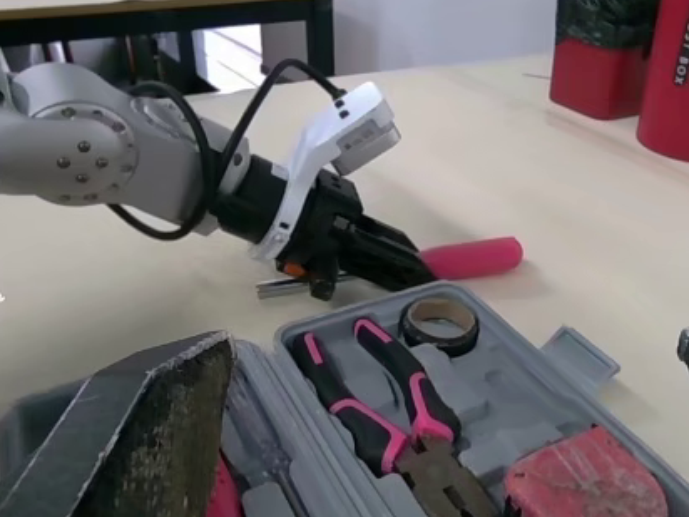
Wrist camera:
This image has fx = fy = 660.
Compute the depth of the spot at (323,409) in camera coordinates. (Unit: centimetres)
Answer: About 29.6 cm
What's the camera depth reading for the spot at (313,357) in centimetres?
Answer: About 32.9 cm
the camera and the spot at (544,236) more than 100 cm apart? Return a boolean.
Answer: False
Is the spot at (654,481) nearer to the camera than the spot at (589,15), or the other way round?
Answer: The spot at (654,481)
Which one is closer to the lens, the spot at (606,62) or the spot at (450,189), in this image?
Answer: The spot at (450,189)
